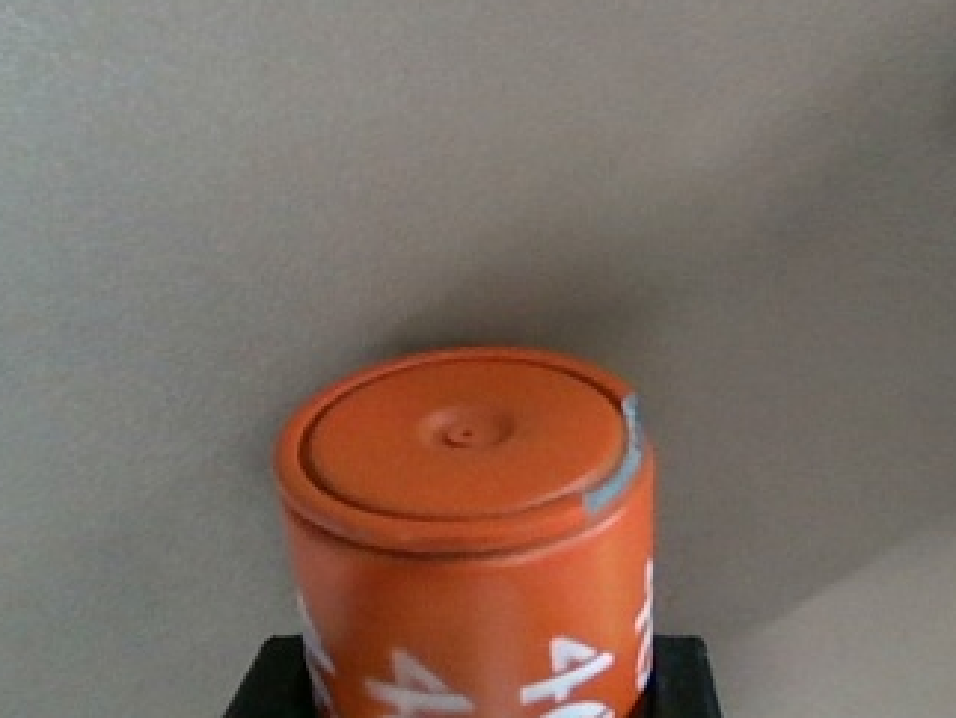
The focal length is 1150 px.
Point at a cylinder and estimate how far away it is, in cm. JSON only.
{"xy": [467, 491], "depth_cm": 12.3}
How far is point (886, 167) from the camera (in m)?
0.153
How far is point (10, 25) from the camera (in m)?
0.136
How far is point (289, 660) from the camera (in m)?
0.151
